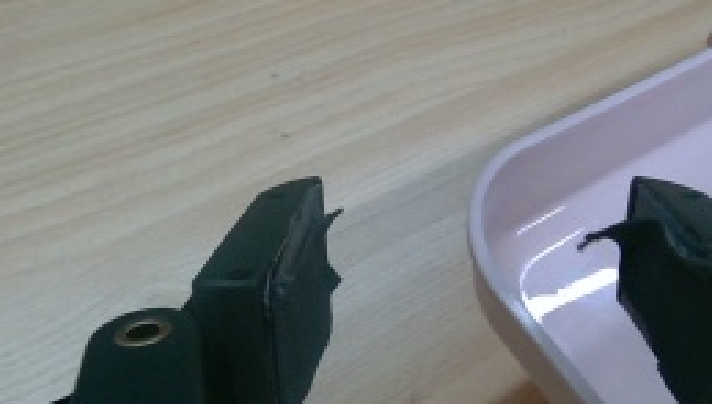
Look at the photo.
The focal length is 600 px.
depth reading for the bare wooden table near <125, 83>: 10 inches.
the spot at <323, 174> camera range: 9 inches.
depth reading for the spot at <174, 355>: 3 inches.
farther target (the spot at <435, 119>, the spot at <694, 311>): The spot at <435, 119>.
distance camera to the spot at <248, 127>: 10 inches.
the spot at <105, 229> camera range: 9 inches.
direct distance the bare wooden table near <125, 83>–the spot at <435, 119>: 5 inches.
